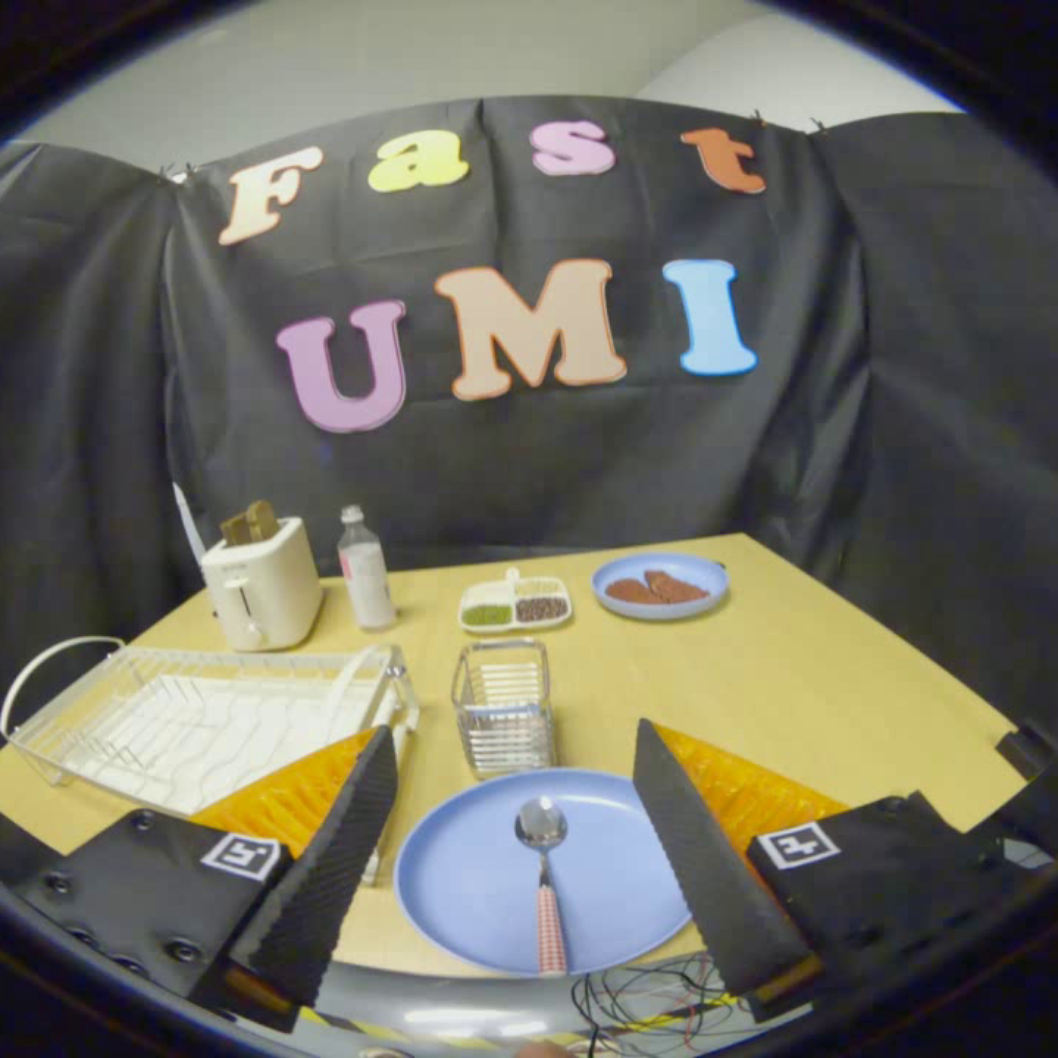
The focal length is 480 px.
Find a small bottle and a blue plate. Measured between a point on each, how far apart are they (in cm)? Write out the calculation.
Small bottle: pixel (362, 553), depth: about 63.2 cm
Blue plate: pixel (688, 567), depth: about 70.4 cm
Offset across the image: about 47.5 cm
Depth offset = 70.4 - 63.2 = 7.2 cm
Straight-line distance = sqrt(offset across the image^2 + depth offset^2) = sqrt(47.5^2 + 7.2^2) = 48.0 cm
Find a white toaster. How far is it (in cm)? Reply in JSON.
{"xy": [263, 575], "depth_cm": 59.5}
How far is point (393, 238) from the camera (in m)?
0.82
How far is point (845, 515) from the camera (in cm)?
95.4
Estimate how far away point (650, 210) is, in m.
0.79
